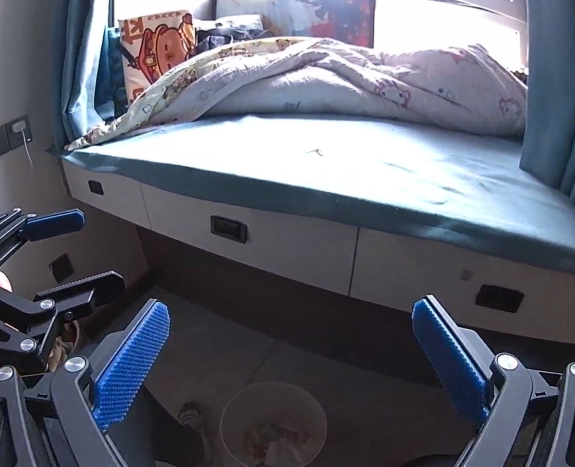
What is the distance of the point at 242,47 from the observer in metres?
0.758

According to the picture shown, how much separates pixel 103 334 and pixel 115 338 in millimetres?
1251

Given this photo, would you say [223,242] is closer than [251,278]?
Yes

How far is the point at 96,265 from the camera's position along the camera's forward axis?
0.998 meters

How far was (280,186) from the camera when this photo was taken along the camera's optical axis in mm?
391

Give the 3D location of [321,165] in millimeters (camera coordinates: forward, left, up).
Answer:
(447, -52, 105)

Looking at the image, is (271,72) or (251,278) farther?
(251,278)

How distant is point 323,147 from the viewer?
0.519 meters

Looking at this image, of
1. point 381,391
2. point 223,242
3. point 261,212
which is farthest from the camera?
point 381,391

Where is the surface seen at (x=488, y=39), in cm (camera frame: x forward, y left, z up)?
(73.6, -75.2, 71.3)

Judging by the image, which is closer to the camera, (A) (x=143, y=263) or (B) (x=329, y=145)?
(B) (x=329, y=145)

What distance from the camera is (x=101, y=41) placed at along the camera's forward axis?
2.040 feet

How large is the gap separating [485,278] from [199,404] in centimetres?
86.9

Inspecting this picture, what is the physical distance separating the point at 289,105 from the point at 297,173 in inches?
17.58

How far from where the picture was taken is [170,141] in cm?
58.8

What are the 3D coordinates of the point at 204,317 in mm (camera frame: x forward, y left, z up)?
(1157, 341, -349)

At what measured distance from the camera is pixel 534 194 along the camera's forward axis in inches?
14.44

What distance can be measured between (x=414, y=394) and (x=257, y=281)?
2.184 ft

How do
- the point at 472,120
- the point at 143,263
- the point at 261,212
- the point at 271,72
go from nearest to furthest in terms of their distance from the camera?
the point at 261,212 < the point at 472,120 < the point at 271,72 < the point at 143,263

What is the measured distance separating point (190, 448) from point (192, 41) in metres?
1.176

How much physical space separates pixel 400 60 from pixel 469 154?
0.435 meters

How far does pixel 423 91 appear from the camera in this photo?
675 mm

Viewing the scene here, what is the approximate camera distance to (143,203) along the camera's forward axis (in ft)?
1.954
